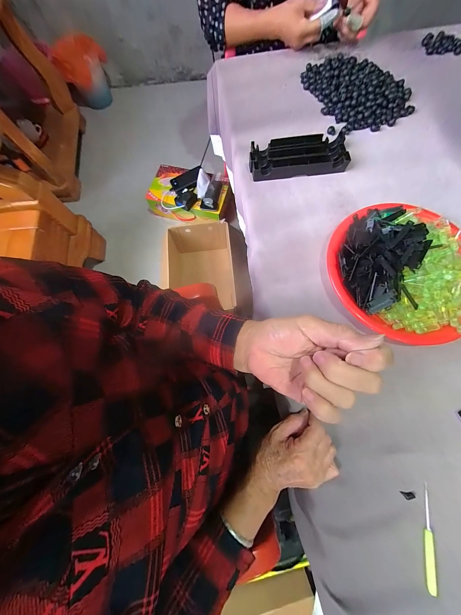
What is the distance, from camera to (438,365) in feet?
1.123

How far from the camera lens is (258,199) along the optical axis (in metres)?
0.450

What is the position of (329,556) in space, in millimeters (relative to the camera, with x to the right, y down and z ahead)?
(130, 327, 280)

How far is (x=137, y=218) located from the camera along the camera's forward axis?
3.667ft

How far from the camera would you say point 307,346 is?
0.185 meters

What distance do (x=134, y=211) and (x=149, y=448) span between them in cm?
119.1

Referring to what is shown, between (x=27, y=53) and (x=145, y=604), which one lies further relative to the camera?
(x=27, y=53)

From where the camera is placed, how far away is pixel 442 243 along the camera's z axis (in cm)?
35.6

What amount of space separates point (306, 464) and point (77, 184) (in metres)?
1.414

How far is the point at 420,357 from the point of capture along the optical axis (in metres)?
0.345

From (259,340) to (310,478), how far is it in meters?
0.202

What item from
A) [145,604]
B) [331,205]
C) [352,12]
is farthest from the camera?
[352,12]

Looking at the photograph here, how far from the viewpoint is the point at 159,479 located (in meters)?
0.184

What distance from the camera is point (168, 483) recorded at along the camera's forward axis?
0.193 m

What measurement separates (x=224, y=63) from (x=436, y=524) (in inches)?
41.26

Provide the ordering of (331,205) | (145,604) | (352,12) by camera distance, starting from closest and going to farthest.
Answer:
(145,604) → (331,205) → (352,12)

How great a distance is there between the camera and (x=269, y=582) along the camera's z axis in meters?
0.577

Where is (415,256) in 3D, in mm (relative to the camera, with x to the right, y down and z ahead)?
(297, -82, 343)

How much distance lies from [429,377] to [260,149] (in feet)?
1.778

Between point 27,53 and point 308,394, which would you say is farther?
point 27,53

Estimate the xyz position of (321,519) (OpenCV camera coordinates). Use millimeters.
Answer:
(126, 294, 295)

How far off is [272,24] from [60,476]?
0.961 meters
